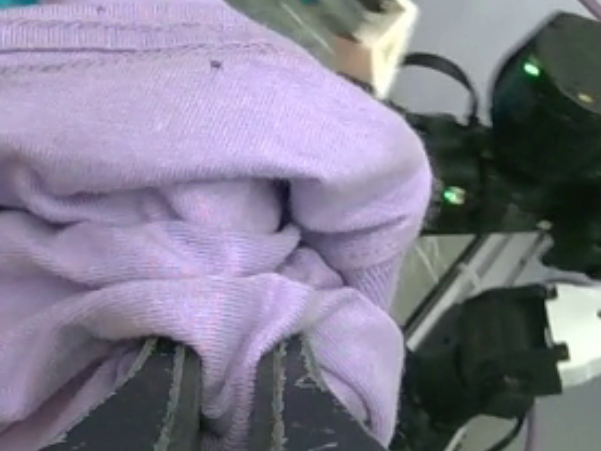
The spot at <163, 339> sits 0.122 meters from the camera.
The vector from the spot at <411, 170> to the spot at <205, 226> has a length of 0.038 meters.
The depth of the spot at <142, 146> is 0.125 meters.
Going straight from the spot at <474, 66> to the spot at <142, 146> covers 0.777 meters.
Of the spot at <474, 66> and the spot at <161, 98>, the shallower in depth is the spot at <161, 98>.
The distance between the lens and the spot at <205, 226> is 0.130 meters.
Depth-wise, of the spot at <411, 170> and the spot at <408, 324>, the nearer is the spot at <411, 170>.
